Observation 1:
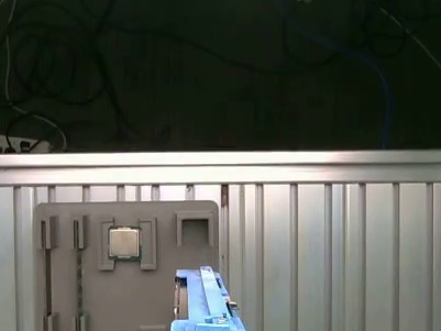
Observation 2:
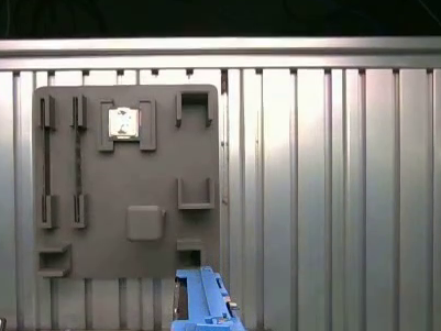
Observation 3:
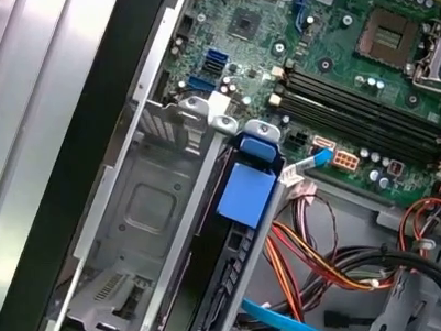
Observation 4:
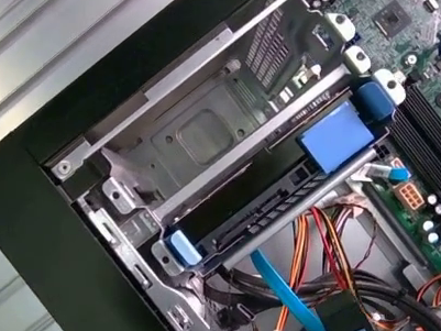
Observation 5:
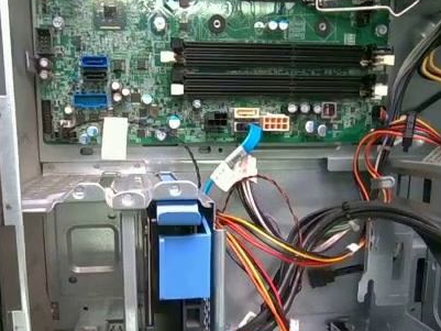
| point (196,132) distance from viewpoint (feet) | 1.0 |
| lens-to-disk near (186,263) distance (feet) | 0.6 |
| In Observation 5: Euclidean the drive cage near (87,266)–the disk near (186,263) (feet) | 0.6 |
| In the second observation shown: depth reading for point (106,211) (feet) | 1.6 |
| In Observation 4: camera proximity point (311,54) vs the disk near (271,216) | disk near (271,216) |
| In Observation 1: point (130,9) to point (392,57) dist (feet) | 2.7 |
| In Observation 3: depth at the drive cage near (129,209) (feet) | 1.2 |
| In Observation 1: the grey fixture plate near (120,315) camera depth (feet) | 1.6 |
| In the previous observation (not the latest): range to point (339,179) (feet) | 0.7 |
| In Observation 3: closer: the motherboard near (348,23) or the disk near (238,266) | disk |
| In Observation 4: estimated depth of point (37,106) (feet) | 1.1 |
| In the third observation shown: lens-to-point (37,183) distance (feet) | 1.2 |
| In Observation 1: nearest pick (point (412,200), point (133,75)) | point (412,200) |
